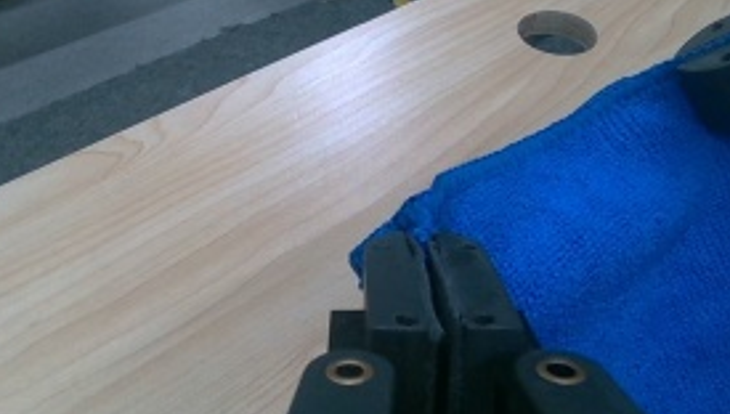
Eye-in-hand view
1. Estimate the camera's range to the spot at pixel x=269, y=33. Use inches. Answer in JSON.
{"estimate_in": 56}
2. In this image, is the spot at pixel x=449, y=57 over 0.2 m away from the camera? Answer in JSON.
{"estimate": true}
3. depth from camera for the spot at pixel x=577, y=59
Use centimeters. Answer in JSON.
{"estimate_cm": 35}
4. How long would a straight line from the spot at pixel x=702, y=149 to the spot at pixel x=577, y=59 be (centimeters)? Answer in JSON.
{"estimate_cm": 22}
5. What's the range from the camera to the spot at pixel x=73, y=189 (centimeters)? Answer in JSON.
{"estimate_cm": 28}
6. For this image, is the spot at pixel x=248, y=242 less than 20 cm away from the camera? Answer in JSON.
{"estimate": false}
